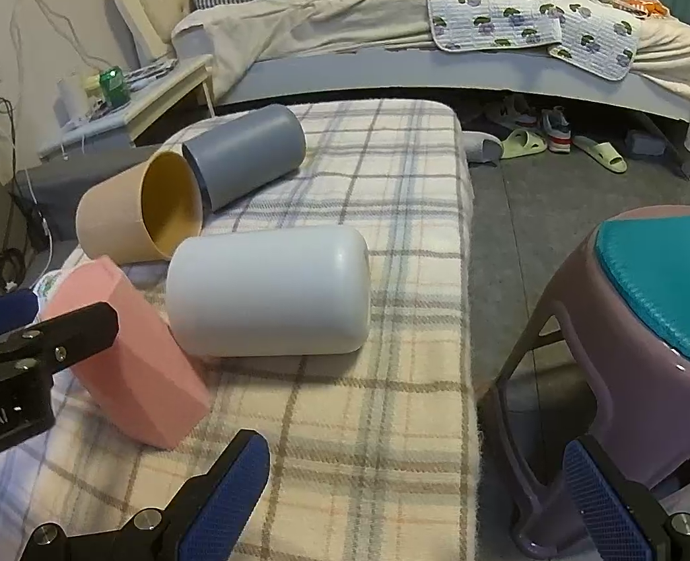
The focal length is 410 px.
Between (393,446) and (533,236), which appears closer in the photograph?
(393,446)

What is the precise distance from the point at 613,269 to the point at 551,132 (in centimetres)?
121.0

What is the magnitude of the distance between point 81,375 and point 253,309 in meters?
0.094

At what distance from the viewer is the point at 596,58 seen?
0.947 meters

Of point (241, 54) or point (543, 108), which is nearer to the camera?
point (241, 54)

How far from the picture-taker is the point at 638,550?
1.97 inches

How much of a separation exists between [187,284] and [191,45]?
138.8 cm

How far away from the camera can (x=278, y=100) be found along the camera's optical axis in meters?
1.369

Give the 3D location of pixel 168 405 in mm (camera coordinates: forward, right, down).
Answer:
(195, -96, 62)

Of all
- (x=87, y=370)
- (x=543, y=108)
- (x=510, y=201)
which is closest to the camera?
(x=87, y=370)

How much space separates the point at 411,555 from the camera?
148 mm

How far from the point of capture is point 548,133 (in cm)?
128.0

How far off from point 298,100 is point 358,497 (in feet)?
4.675

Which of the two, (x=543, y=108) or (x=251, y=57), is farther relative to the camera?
(x=543, y=108)

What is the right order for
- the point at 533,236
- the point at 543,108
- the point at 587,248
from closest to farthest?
the point at 587,248 < the point at 533,236 < the point at 543,108

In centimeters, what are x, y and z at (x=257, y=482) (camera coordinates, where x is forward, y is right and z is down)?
(10.2, -2.6, 5.5)

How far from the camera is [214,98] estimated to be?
127.7 centimetres

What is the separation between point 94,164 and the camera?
71.2 centimetres

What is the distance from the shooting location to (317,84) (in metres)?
1.236

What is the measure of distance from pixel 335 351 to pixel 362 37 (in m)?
1.216

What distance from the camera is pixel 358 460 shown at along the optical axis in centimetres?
18.5

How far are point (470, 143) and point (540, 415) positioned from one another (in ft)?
2.767

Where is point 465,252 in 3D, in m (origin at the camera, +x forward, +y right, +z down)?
(0.276, 0.083, -0.020)
